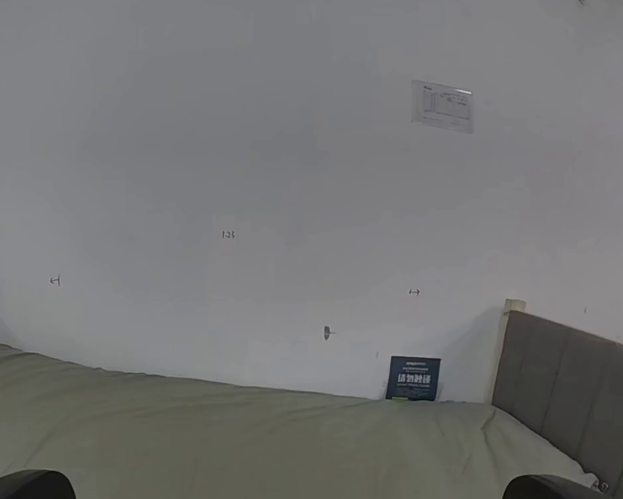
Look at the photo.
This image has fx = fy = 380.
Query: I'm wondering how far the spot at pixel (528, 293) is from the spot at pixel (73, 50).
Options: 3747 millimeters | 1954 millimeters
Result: 1954 millimeters
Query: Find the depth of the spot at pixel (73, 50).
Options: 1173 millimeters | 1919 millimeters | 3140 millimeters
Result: 1173 millimeters
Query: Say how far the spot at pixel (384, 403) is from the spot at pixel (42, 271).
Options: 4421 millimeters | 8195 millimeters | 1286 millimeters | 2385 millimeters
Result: 1286 millimeters
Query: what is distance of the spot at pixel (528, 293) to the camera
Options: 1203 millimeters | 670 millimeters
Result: 1203 millimeters
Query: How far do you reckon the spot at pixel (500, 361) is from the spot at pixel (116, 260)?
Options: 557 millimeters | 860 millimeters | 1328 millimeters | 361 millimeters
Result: 1328 millimeters
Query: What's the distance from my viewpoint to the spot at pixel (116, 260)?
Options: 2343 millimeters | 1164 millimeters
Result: 1164 millimeters
